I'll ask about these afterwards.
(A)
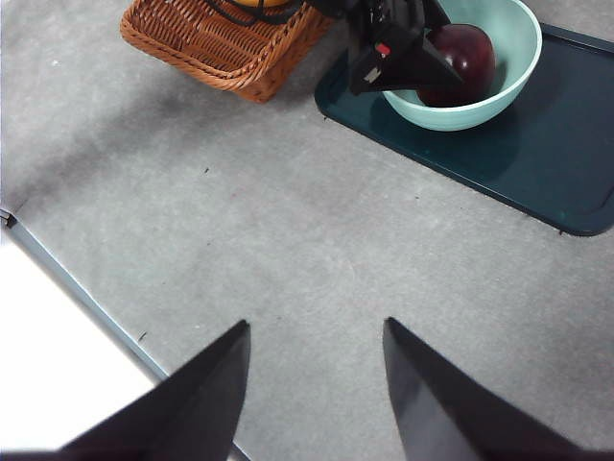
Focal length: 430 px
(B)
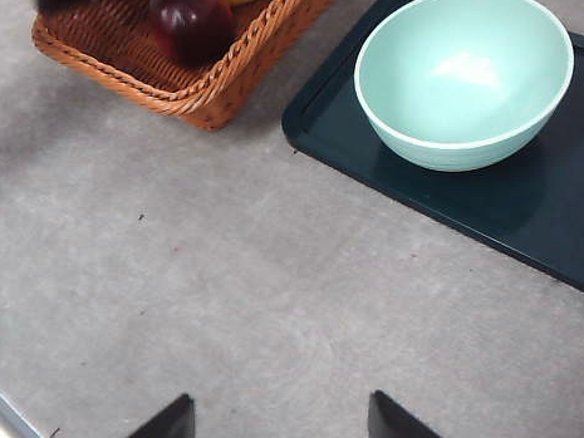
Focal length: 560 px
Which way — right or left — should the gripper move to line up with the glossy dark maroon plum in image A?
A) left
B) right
B
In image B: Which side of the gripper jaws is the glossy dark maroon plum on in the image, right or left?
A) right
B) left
B
